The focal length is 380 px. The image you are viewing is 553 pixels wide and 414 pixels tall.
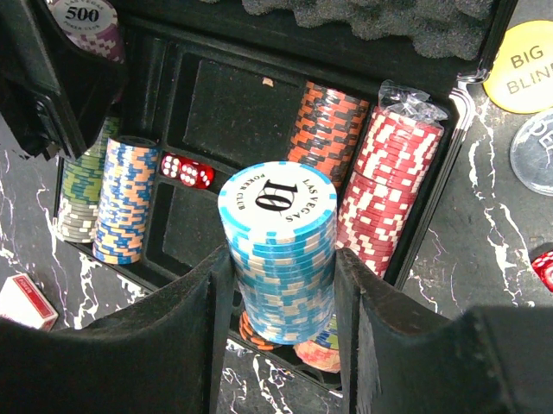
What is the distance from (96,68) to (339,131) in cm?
15.8

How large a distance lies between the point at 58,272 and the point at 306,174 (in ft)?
1.245

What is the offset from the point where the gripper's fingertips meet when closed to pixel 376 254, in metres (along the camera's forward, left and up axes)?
(0.062, -0.054, -0.008)

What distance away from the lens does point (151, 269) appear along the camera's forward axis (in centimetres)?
31.5

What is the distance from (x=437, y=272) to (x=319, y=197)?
0.154 m

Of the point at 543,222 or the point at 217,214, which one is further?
the point at 217,214

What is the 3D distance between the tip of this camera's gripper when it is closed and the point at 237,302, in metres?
0.152

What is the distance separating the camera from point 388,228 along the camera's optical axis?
20.6 centimetres

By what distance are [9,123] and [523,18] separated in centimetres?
28.0

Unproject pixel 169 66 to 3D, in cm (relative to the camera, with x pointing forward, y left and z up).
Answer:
(29.5, 8.1, 10.8)

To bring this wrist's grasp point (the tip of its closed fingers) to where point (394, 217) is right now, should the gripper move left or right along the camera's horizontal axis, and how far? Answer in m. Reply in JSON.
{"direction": "right", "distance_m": 0.062}

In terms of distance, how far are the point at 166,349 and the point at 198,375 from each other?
27 mm

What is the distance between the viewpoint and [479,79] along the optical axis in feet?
0.566

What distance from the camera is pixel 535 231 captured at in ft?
0.686

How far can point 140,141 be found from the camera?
29.9cm

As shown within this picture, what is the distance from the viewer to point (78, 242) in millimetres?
325

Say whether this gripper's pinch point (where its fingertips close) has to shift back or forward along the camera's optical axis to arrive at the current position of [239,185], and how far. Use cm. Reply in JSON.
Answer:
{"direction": "back", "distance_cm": 1.8}

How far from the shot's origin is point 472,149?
0.218m

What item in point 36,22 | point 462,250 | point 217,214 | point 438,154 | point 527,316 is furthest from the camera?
point 217,214

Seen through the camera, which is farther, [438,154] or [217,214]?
[217,214]

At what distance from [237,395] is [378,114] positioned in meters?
0.270

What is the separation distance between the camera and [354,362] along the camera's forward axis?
0.098 m

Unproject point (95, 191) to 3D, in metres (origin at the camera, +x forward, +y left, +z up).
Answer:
(0.312, 0.145, 0.012)

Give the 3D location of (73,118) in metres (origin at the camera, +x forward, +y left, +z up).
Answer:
(0.219, 0.114, 0.050)

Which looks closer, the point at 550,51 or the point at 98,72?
the point at 550,51

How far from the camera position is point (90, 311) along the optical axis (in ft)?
1.315

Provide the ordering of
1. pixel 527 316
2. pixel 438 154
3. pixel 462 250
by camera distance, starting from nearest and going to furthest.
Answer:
pixel 527 316 → pixel 438 154 → pixel 462 250
